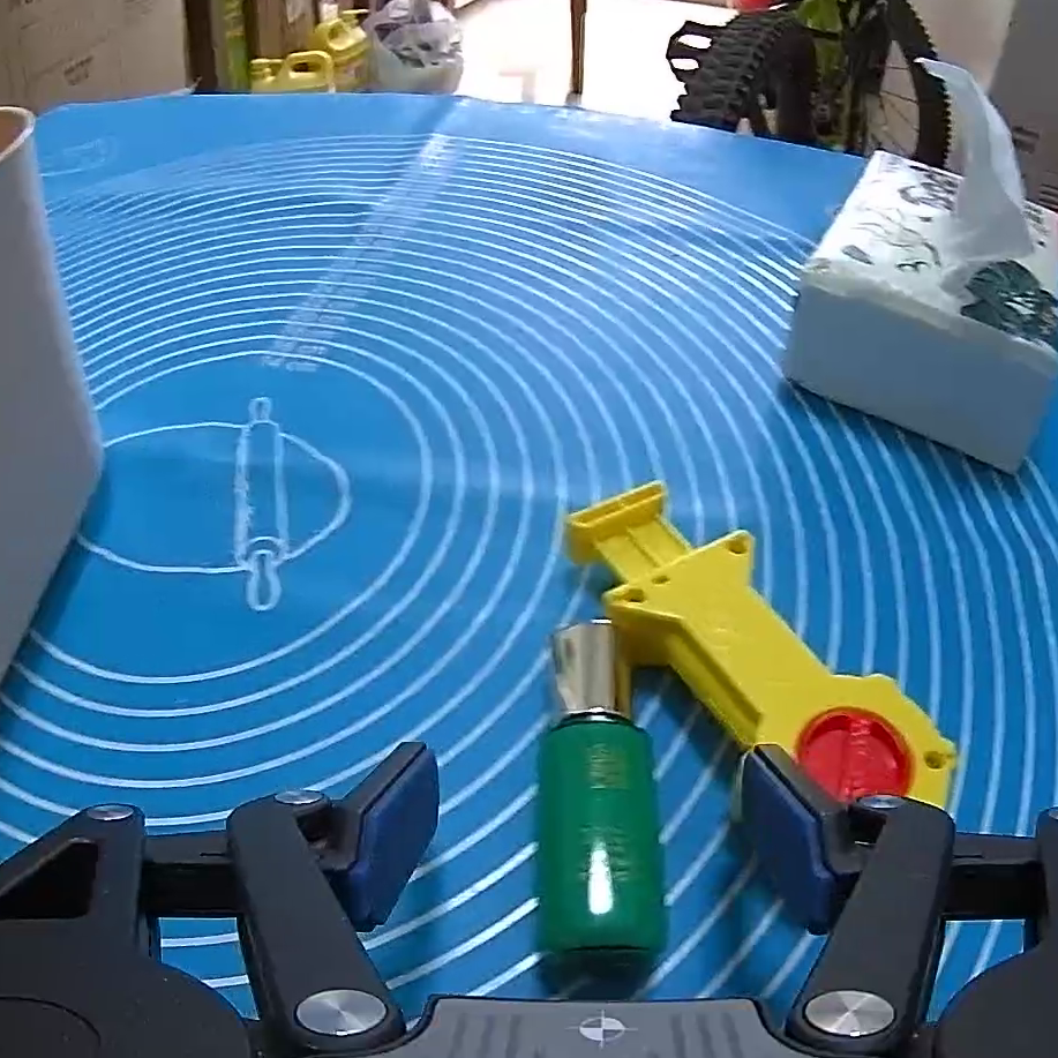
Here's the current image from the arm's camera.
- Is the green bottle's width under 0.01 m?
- no
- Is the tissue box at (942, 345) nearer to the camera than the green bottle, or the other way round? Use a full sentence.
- Depth-wise, of the green bottle and the tissue box at (942, 345), the nearer is the green bottle.
